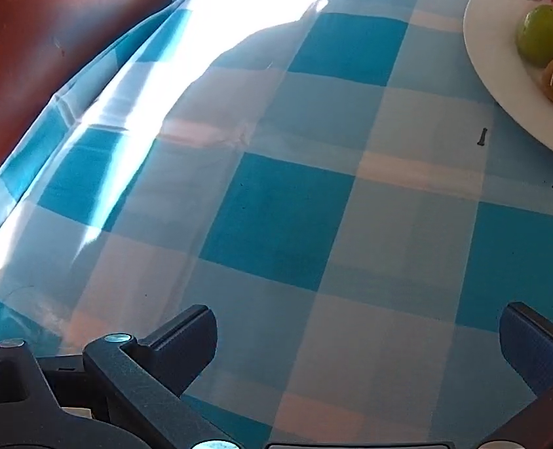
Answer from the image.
Q: What's the z-distance of the surface at (164, 247) from the camera (cm)? Roughly is fine. Return JSON.
A: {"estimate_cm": 22}
Q: How far is the surface at (328, 95) from me, looking through this camera (cm)? Roughly is fine. Return JSON.
A: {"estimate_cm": 24}
Q: Find the depth of the surface at (126, 76). (in cm) Roughly is fine. Return JSON.
A: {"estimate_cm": 29}
Q: Which is further into the scene, the surface at (87, 403) or the surface at (344, 34)? Return JSON.
A: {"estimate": "surface at (344, 34)"}
Q: I want to know how far the surface at (84, 277) is from the camera. (in cm) Roughly is fine. Return JSON.
A: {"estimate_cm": 23}
Q: What's the depth to the surface at (333, 81) (cm)? Roughly is fine. Return JSON.
A: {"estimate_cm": 25}
